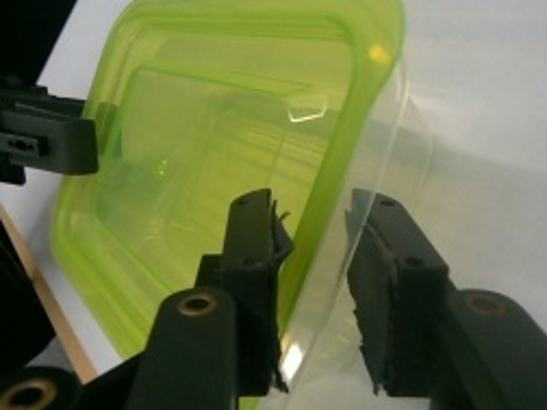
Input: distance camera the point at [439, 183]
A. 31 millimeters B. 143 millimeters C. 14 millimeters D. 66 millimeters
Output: B.
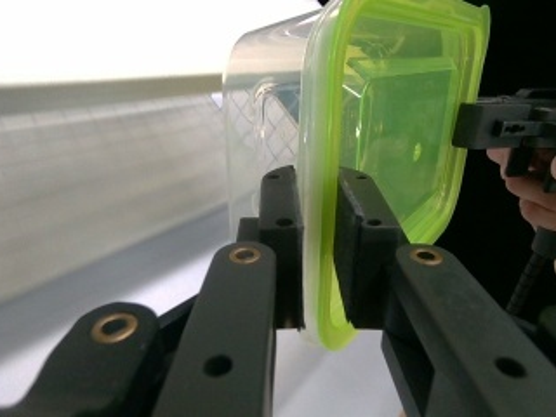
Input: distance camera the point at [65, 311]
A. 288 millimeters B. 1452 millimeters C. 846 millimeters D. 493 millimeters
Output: A.
